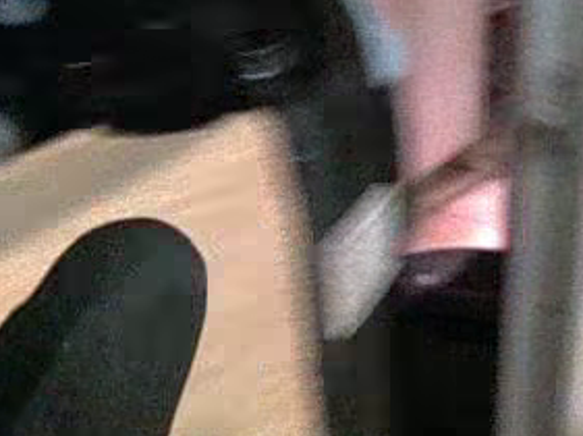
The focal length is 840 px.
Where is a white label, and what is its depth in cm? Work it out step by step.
Location: (359, 248)
Endpoints: (362, 196), (362, 322)
Size in the image = 322 - 196 = 126 px
Physical size ≈ 6.0 cm
Depth = focal length · physical size / size in the image = 840 · 6.0 / 126 = 40.0 cm
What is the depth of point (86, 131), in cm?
34.1
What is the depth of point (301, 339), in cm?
34.2
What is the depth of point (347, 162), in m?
0.361
